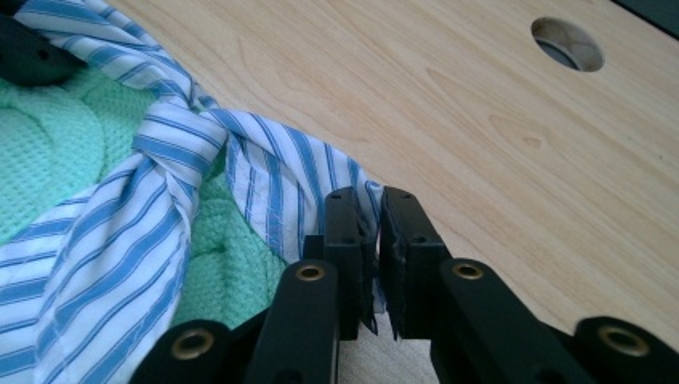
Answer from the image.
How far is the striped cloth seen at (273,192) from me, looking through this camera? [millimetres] 96mm
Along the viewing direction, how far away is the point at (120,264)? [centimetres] 7.7cm
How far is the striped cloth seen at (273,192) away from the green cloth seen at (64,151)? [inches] 2.8in
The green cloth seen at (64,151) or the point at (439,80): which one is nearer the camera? the green cloth seen at (64,151)
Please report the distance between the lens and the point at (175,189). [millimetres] 84mm
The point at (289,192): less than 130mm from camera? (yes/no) yes
